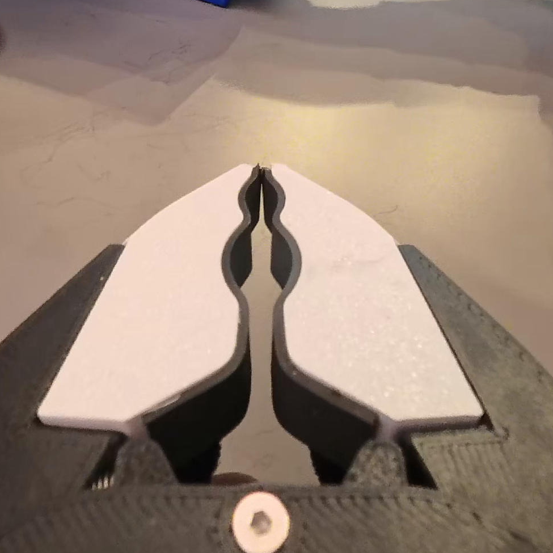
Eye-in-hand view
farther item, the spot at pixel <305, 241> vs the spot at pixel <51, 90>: the spot at pixel <51, 90>
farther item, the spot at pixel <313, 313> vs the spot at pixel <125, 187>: the spot at pixel <125, 187>
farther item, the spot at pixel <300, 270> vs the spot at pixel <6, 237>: the spot at pixel <6, 237>
